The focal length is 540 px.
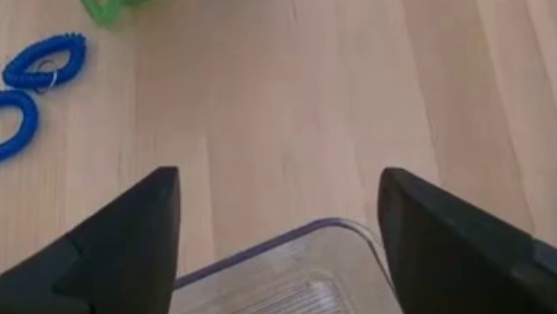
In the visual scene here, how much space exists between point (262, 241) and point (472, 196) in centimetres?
12.8

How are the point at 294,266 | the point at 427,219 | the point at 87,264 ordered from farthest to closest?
1. the point at 294,266
2. the point at 427,219
3. the point at 87,264

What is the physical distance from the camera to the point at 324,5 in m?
0.373

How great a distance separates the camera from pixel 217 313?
0.317m

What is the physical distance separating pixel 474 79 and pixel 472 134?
0.037 meters

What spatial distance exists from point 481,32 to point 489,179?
100mm

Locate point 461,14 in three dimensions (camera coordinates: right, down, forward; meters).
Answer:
(0.122, -0.096, 0.370)

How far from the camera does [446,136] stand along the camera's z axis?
0.346 meters

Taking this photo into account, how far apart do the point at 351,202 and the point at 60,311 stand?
28.8cm

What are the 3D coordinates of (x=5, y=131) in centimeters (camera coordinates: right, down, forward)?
(-18.5, -1.7, 35.1)

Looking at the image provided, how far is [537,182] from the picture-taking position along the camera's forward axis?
1.109 feet

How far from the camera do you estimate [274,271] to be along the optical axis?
324mm

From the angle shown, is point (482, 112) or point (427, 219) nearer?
point (427, 219)

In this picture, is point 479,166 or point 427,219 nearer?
point 427,219

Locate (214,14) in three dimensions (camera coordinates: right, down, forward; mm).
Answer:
(-45, -100, 373)

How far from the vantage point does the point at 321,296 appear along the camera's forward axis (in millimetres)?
320

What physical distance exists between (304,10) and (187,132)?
11.7 centimetres

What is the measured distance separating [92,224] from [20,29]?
35.1cm

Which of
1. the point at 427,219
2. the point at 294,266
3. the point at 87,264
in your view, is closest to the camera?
the point at 87,264

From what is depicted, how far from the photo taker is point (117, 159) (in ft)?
1.129

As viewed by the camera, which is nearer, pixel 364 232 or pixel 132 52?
pixel 364 232

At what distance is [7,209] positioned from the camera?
13.21 inches

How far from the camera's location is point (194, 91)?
0.357 m
